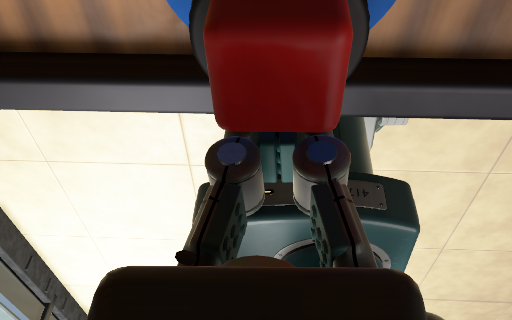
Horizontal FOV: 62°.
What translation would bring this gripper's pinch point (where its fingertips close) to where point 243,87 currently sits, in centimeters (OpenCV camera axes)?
(-0.8, 0.5, -5.2)

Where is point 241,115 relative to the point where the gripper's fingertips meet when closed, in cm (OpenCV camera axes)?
(-0.9, 0.9, -4.8)

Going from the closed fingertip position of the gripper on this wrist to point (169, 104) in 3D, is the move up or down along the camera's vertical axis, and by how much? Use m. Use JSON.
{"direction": "up", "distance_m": 0.023}

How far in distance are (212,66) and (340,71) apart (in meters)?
0.019

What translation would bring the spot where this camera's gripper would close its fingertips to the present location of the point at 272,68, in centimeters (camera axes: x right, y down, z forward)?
(-0.4, 0.3, -5.5)

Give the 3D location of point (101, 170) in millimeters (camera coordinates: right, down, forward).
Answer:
(-653, 44, 1807)

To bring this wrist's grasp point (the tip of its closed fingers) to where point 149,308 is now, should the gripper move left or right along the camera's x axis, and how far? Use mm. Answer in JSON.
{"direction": "left", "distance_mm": 16}

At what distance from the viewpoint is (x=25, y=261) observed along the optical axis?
2.267m

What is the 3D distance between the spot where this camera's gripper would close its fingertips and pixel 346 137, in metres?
0.588

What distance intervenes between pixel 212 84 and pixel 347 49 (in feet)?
0.070

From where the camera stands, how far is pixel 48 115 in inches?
62.12

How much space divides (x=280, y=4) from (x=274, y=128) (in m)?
0.020

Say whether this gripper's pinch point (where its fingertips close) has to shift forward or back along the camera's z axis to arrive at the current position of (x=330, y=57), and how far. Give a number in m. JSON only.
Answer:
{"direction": "back", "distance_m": 0.057}

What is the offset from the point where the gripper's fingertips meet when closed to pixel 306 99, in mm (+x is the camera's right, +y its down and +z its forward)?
(1, 7, -51)

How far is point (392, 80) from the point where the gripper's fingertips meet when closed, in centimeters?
18.9

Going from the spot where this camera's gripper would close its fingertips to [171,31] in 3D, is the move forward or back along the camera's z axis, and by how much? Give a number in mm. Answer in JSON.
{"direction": "forward", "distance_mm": 173}

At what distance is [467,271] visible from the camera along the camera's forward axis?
91.02 inches

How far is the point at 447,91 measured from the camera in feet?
0.933

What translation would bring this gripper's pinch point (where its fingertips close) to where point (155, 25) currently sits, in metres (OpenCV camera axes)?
(-0.075, -0.075, 0.170)

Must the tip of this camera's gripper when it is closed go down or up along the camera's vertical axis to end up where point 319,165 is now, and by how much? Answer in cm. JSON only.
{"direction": "down", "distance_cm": 1.7}
